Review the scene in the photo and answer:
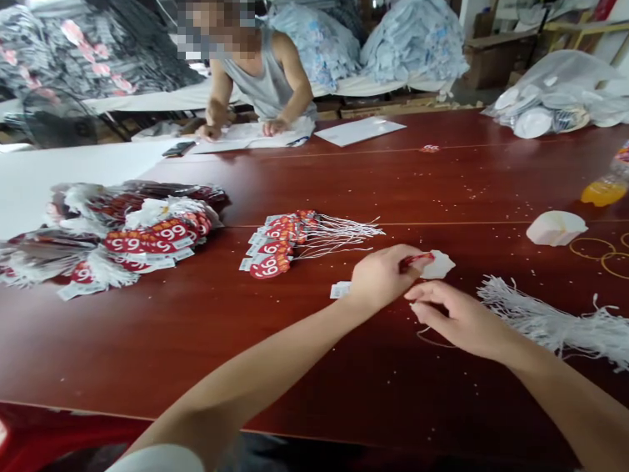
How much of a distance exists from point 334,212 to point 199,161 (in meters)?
0.823

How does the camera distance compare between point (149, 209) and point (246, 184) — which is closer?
point (149, 209)

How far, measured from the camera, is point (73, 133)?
79.58 inches

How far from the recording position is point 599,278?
0.356 metres

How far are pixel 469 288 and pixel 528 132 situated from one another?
2.506ft

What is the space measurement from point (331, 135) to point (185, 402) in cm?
111.6

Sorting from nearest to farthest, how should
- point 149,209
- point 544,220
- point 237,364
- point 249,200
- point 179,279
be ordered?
1. point 237,364
2. point 544,220
3. point 179,279
4. point 149,209
5. point 249,200

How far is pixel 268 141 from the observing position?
1.115 metres

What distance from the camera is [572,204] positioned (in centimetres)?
51.6

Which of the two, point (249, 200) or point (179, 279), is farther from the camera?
point (249, 200)

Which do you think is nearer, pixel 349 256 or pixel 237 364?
pixel 237 364

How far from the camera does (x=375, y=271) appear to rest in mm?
344

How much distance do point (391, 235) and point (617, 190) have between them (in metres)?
0.479

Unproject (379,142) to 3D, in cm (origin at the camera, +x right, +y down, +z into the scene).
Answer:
(24.8, -46.1, 94.9)

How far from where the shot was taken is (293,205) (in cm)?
73.4

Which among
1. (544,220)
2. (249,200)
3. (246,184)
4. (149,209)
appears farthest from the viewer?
(246,184)

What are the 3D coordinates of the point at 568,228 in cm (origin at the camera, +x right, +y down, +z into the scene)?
(43.5, -1.7, 37.8)

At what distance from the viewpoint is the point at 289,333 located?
31.9cm

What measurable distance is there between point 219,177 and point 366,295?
885 millimetres

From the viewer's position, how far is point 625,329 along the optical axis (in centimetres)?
28.4

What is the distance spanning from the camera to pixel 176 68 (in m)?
2.825

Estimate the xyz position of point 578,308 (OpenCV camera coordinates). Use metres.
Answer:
(0.398, 0.146, 0.329)

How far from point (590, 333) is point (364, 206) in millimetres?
503
